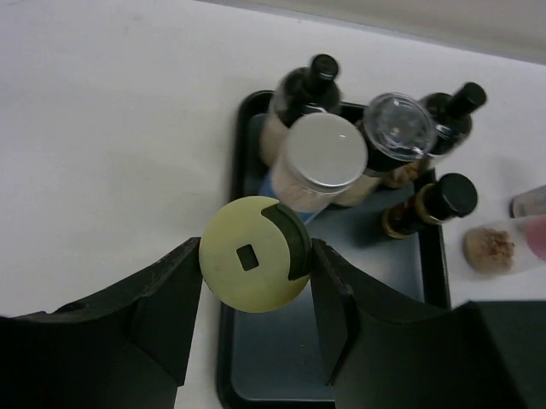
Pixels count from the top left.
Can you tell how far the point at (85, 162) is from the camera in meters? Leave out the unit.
0.344

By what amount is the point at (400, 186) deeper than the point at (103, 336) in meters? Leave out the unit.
0.333

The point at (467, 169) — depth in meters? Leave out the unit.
0.433

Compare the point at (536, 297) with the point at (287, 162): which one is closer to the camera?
point at (287, 162)

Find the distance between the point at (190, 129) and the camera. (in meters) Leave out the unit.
0.377

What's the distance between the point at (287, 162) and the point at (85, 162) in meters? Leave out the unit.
0.235

